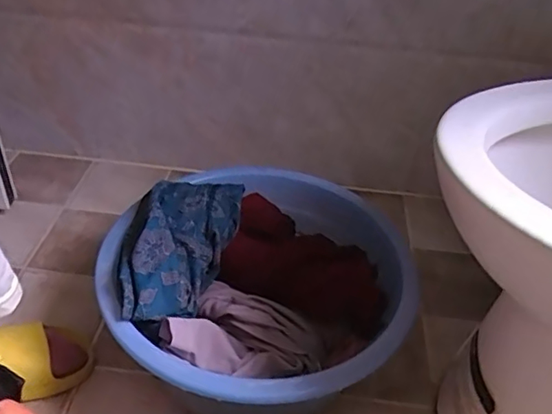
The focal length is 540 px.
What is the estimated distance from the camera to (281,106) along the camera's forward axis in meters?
0.961

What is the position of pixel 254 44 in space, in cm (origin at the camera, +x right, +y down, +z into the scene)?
(-3.6, -27.0, 88.9)

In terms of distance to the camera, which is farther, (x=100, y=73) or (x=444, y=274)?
(x=100, y=73)

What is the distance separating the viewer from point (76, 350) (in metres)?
0.674

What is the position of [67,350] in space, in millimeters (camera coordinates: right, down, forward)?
(-260, 179, 668)

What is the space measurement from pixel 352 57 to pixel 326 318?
0.473m

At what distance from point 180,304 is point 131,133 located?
0.538 m

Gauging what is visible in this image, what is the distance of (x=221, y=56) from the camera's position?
2.947ft

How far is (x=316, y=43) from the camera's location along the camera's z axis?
2.884 ft

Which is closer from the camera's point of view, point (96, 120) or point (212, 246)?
point (212, 246)

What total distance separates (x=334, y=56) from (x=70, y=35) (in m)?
0.452

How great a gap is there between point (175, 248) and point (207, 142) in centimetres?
45.0

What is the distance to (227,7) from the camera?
0.855m

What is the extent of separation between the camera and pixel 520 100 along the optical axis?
1.661 feet

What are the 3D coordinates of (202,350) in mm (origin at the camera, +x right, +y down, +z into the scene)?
(-74, 143, 534)

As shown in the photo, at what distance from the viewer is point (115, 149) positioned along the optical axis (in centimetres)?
103.0

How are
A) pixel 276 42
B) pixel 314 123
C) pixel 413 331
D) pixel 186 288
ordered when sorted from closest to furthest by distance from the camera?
pixel 186 288 → pixel 413 331 → pixel 276 42 → pixel 314 123

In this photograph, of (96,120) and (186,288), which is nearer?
(186,288)

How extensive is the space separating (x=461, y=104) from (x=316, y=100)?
49.3 centimetres

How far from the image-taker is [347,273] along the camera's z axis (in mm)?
618

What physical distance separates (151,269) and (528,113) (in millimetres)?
406

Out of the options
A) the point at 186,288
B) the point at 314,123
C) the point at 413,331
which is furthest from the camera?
the point at 314,123

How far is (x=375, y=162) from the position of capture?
1001 millimetres
